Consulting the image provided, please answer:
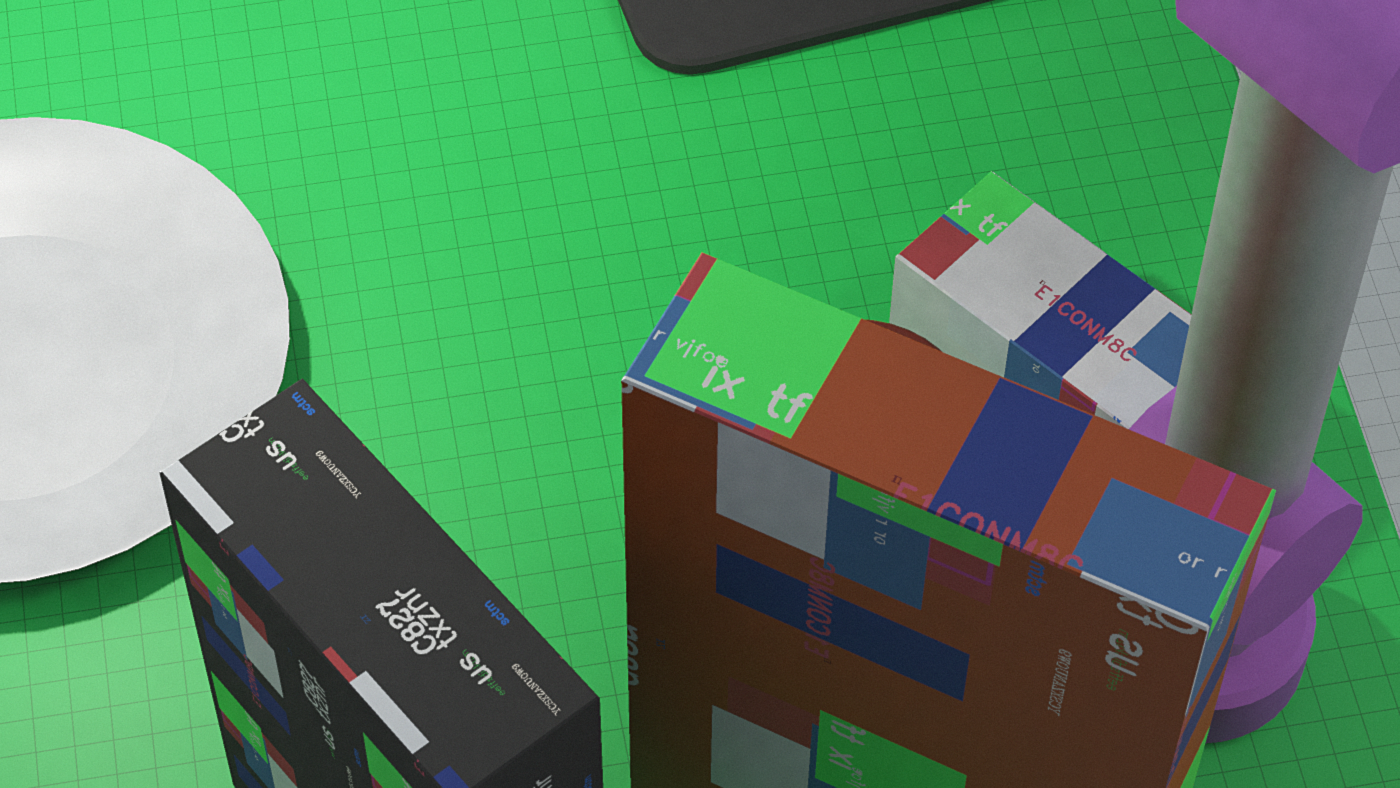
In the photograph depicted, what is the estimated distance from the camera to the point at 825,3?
1508 mm

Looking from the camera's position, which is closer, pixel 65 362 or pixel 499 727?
pixel 499 727

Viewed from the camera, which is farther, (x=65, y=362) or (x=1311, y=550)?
(x=65, y=362)

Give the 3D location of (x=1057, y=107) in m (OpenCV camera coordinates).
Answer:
(0.157, -0.126, 1.489)

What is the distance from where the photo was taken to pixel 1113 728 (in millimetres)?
1072

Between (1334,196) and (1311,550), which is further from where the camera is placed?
(1311,550)

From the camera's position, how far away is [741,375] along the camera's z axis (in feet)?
3.44

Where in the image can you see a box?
(1039, 305)

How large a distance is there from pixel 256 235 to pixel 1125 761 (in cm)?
50.0

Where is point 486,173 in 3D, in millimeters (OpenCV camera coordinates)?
(-92, -95, 1467)

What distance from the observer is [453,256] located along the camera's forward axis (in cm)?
144.2

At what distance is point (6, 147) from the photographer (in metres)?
1.45

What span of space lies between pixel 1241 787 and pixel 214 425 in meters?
0.43

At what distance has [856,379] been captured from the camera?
1.05m

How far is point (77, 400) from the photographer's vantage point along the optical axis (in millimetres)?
1396

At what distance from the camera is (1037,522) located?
1021 mm

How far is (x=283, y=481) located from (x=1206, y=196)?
51.2 centimetres

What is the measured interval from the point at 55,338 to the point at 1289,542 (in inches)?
20.71
